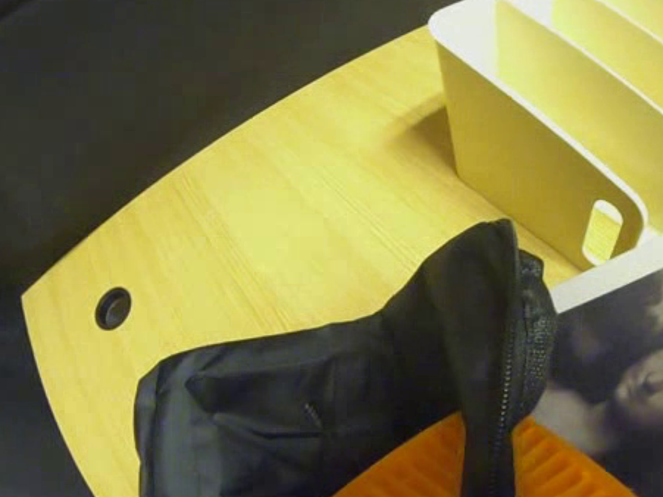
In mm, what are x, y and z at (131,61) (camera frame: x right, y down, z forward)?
(-233, -216, 441)

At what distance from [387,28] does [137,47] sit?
0.347 metres

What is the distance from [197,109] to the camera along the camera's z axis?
54.6cm

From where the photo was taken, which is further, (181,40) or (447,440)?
(181,40)

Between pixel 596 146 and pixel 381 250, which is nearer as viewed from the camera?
pixel 596 146

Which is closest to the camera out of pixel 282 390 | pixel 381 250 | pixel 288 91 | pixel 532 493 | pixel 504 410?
pixel 532 493

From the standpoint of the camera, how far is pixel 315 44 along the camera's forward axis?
0.561m

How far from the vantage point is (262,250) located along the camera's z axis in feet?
1.590

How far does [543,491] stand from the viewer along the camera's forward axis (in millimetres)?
87

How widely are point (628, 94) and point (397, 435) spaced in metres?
0.334

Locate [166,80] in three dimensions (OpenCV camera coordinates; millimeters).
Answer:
(-202, -207, 486)

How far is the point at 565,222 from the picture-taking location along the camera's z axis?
0.347 metres

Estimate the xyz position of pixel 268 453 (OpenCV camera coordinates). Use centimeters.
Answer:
(-5.7, 16.8, 31.9)

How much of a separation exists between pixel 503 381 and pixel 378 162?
416 mm

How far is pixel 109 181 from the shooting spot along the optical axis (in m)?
0.547

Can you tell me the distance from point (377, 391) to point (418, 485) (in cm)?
22.4

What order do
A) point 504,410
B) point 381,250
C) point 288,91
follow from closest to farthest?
1. point 504,410
2. point 381,250
3. point 288,91

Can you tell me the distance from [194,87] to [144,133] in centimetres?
8.5

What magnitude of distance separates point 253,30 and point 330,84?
0.503ft

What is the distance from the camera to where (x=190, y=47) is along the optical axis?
46.9 centimetres

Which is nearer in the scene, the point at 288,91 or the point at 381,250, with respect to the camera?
the point at 381,250

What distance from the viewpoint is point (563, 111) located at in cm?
36.9

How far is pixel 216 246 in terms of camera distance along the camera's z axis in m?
0.507
